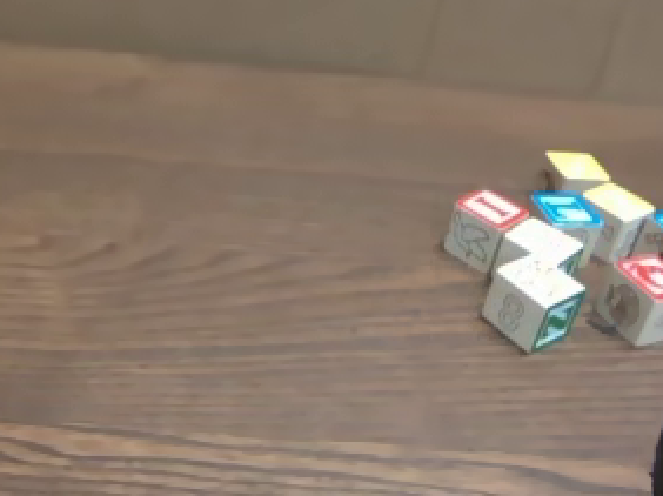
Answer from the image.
distance from camera to the pale whitish block at (532, 304)?
34.8 centimetres
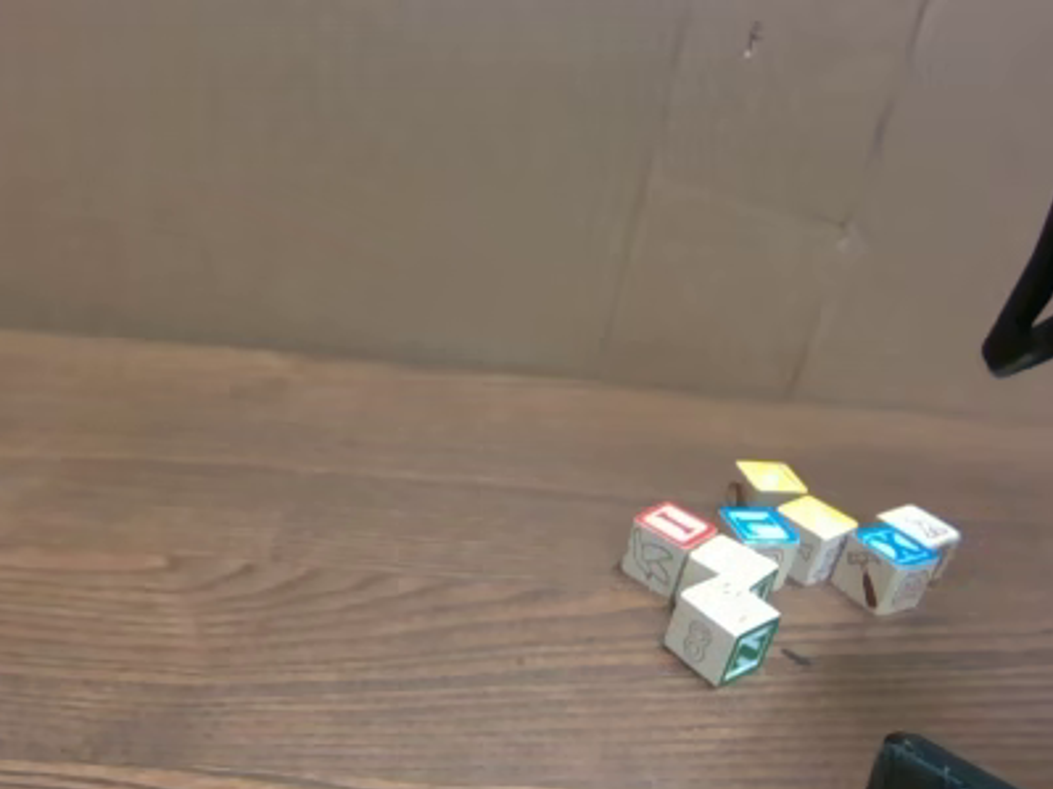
distance from camera to the pale cube at (882, 576)?
40.8 centimetres
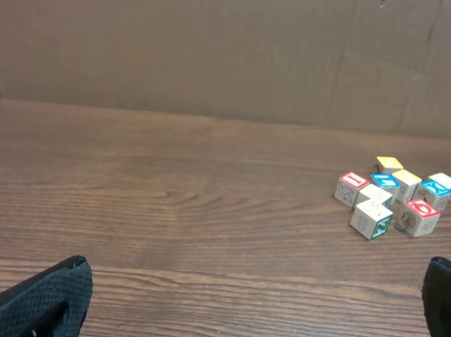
distance from camera to the pale whitish block at (372, 216)?
34.9 centimetres
